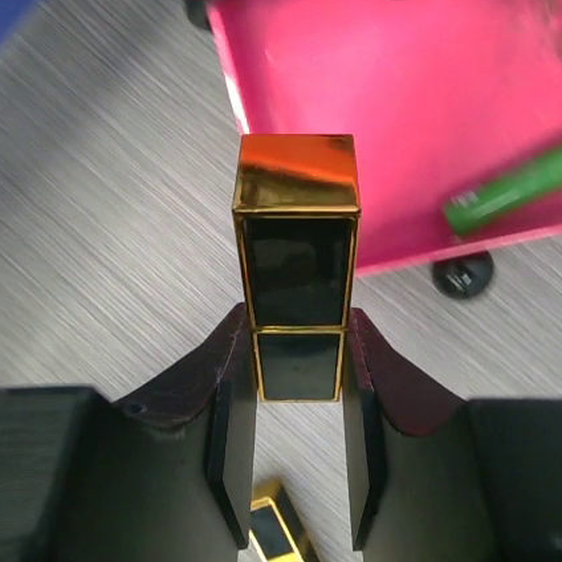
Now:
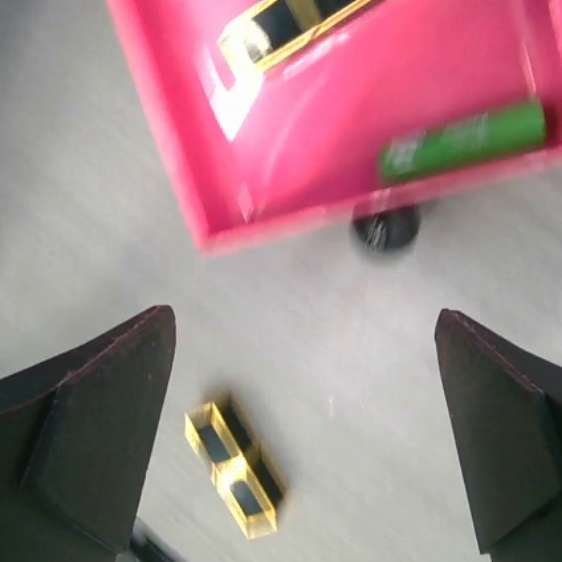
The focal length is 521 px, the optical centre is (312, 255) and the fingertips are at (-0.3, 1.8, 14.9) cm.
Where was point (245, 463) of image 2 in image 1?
[299, 554]
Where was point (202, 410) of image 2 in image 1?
[258, 502]
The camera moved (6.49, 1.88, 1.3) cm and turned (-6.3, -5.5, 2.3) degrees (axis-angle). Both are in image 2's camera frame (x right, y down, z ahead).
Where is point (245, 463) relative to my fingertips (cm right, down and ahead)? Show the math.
Match in image 1: (299, 554)
Lens distortion: small
Without the rotation = (299, 554) rotated by (6.3, 5.5, -2.3) degrees = (359, 482)
Disparity in x = 359 - 245 = 114 px
Pixels from centre = 359 - 312 = 47 px
Depth = (focal length · move right - pixels from centre · move ahead) / disparity = (521 · 6.49 - 47 · 1.3) / 114 = (3381.29 - 61.1) / 114 = 3320.19 / 114 = 29.1 cm
Right of the camera = (x - centre x) · depth / focal length = (245 - 312) · 29.1 / 521 = -3.7 cm
Down from the camera = (y - centre y) · depth / focal length = (463 - 255) · 29.1 / 521 = 11.6 cm
From the fingertips = (right, down, depth) - fingertips = (-3.7, 11.6, 29.1) - (-0.3, 1.8, 14.9) = (-3.4, 9.8, 14.2) cm
Between the fingers? no
